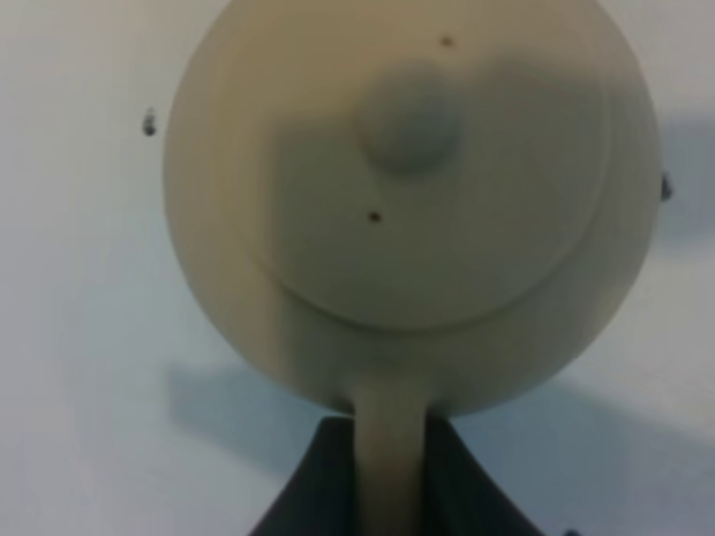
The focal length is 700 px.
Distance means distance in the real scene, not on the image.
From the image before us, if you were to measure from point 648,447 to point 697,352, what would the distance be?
0.098 feet

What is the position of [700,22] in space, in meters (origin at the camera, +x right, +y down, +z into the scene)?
(0.081, -0.058, 0.168)

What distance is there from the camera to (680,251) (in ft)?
0.576

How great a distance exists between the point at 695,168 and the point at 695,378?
5.3cm

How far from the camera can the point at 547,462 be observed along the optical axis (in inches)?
7.92

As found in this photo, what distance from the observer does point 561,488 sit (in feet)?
0.660

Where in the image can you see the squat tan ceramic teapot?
(415,186)

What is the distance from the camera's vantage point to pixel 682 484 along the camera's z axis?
7.37 inches

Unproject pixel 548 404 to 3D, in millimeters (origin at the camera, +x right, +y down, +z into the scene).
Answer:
(53, 38, 198)

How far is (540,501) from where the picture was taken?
0.204m

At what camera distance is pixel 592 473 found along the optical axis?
19.8cm

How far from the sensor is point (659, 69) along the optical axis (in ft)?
0.565

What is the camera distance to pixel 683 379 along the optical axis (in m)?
0.182

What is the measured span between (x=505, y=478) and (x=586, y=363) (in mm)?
43

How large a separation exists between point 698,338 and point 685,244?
0.024 m
